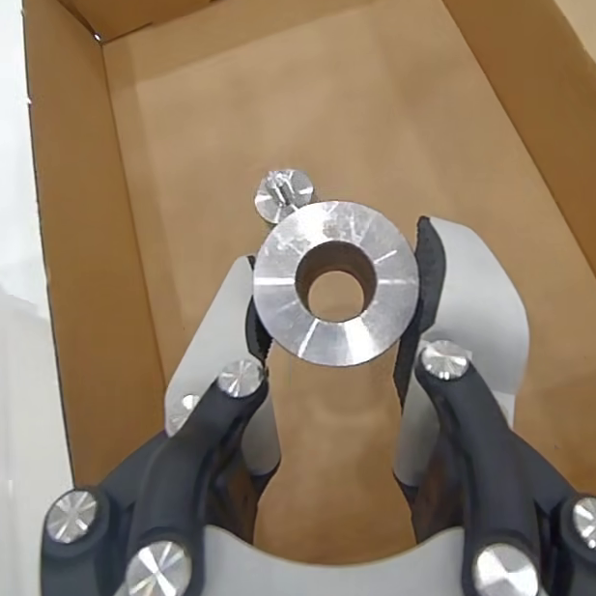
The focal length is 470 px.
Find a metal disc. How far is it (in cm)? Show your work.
Position in the image: (324, 238)
Edge pixels: (253, 284), (418, 284)
Size in pixels = 418 - 253 = 165 px
Physical size ≈ 3.8 cm
Distance from the camera = focal length * physical size / size in pixels = 470 * 3.8 / 165 = 10.8 cm
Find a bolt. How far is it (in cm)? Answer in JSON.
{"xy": [70, 518], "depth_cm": 6.8}
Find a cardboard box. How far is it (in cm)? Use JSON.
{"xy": [517, 22], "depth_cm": 20.1}
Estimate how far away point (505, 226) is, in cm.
21.7
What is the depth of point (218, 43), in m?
0.270
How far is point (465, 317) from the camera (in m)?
0.098
